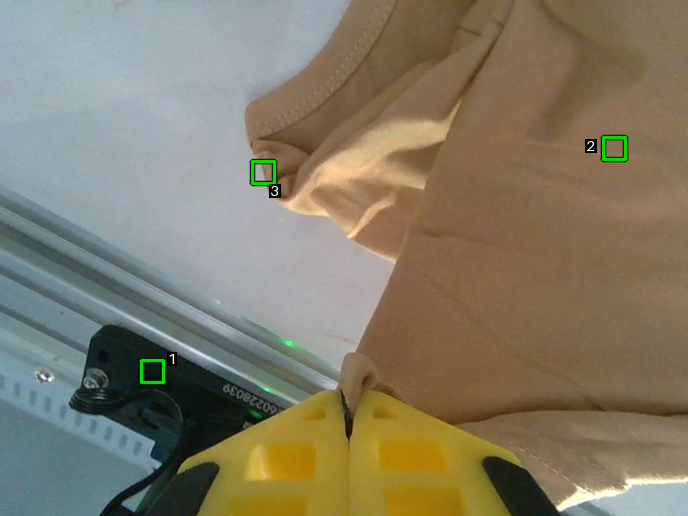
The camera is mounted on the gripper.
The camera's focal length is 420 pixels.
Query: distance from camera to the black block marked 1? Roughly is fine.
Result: 9 in
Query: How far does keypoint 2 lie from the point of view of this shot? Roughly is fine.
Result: 6 in
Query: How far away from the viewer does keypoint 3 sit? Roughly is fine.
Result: 6 in
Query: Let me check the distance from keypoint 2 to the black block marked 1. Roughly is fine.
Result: 10 in
